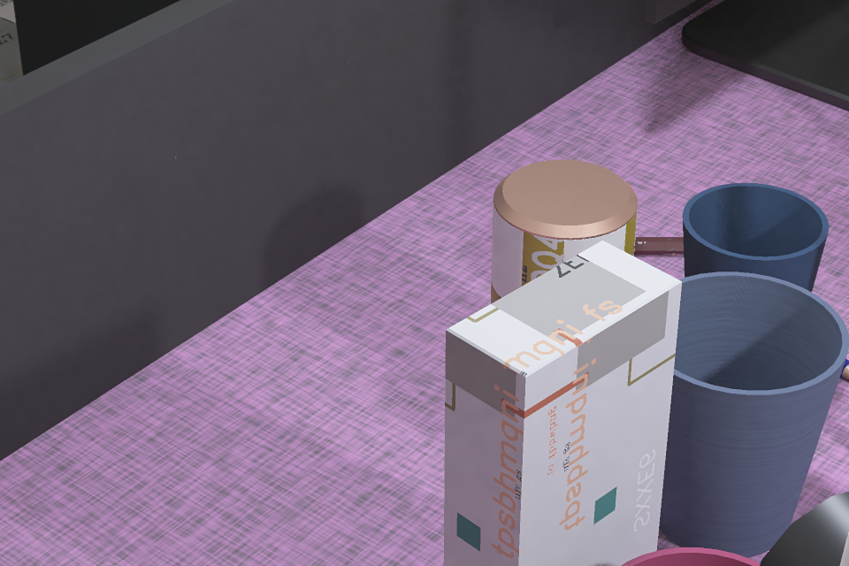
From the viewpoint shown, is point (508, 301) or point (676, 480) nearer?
point (508, 301)

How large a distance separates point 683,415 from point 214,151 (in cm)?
28.5

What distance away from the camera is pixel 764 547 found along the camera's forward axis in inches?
32.71

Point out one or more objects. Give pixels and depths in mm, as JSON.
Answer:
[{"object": "cup", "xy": [745, 434], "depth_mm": 777}]

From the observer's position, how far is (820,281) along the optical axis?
1011 mm

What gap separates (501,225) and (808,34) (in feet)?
1.525

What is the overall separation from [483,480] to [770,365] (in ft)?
0.670

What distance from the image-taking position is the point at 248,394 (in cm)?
92.9

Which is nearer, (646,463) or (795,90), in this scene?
(646,463)

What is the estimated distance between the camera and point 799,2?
1.274m

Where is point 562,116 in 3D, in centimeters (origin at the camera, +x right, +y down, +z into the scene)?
(8.6, -10.4, 116.3)

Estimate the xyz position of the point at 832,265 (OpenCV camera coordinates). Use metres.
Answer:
(0.223, -0.009, 1.024)

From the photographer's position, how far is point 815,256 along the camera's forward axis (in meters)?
0.867

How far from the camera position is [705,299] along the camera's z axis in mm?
837

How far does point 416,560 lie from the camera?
829mm

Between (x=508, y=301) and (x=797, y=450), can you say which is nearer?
(x=508, y=301)

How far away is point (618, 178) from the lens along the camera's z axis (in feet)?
2.836

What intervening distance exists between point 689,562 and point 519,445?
0.325 feet
